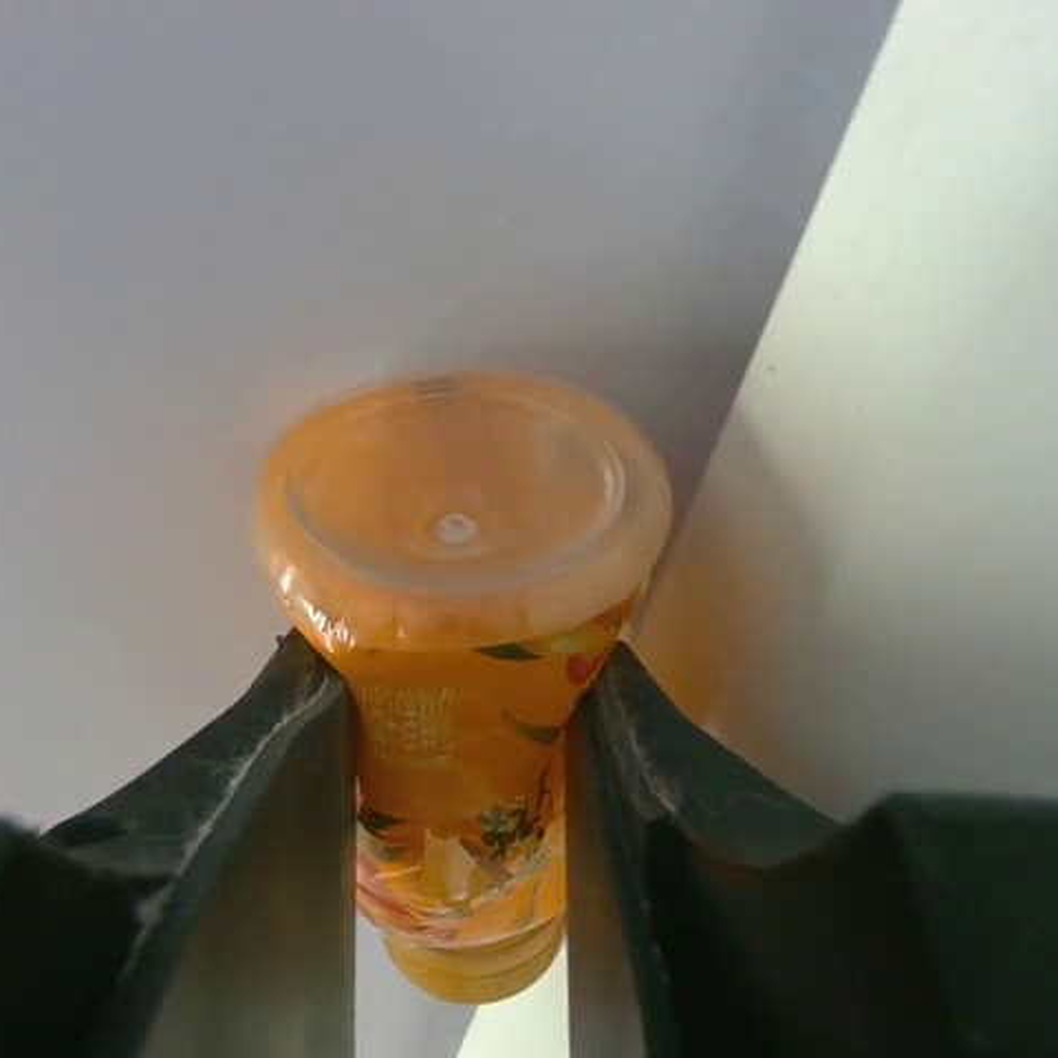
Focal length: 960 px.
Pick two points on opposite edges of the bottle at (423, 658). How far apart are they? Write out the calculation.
Actual span ≈ 8.1 cm
Endpoints: (359, 906), (498, 375)
Span in pixels = √((498 − 359)² + (906 − 375)²) = 549 px
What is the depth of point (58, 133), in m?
0.122
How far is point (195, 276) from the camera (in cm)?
13.7
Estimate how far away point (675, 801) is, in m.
0.084
